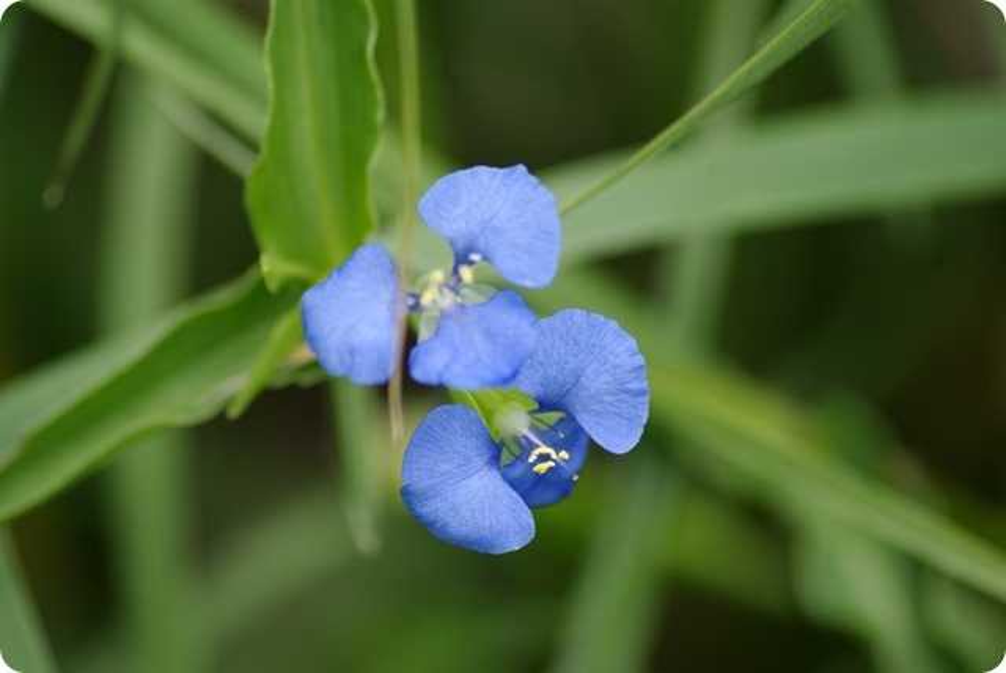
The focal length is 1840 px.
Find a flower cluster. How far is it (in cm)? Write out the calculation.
Pixel: (484, 362)
Edges: (428, 192), (532, 535)
Apparent size = sqrt((532 - 428)**2 + (535 - 192)**2) = 358 px
Real size ~ 2.8 cm
Depth = focal length * real size / apparent size = 1840 * 2.8 / 358 = 14.4 cm
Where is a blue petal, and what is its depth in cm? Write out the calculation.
Pixel: (462, 485)
Edges: (423, 420), (503, 552)
Apparent size = sqrt((503 - 423)**2 + (552 - 420)**2) = 154 px
Real size ~ 1.2 cm
Depth = focal length * real size / apparent size = 1840 * 1.2 / 154 = 14.3 cm
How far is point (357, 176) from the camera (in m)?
0.17
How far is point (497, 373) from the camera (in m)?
0.14
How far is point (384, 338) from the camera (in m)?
0.14
